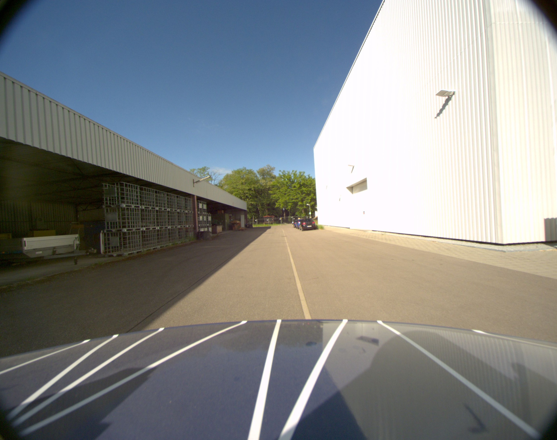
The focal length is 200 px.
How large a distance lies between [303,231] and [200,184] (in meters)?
12.0

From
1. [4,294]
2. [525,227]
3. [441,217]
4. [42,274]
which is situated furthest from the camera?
[441,217]

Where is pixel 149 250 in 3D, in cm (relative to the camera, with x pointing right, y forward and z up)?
(-711, 1064, -153)

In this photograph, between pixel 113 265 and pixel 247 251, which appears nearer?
pixel 113 265

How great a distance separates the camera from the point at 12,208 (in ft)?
51.7

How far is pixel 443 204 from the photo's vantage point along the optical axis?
845cm

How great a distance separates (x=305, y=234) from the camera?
19.5m

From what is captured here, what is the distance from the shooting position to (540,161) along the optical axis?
20.4ft

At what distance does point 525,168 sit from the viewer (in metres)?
6.22

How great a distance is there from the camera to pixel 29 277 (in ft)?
20.9

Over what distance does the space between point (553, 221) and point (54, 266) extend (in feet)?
59.8

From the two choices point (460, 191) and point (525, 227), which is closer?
point (525, 227)

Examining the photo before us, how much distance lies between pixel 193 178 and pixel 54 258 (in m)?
10.4

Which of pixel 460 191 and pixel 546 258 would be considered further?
pixel 460 191

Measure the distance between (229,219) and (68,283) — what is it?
95.4ft

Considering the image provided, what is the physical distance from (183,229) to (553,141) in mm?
20827

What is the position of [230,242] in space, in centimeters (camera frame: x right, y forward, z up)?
(-373, 1479, -156)

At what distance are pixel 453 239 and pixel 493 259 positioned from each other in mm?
2699

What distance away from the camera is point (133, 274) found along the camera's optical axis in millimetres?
6470

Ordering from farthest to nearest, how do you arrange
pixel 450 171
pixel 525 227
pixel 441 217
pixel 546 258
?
pixel 441 217 > pixel 450 171 > pixel 525 227 > pixel 546 258

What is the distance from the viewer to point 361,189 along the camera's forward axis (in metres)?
18.4

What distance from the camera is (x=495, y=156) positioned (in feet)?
20.8

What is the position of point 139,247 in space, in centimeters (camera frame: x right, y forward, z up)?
(-808, 1127, -148)
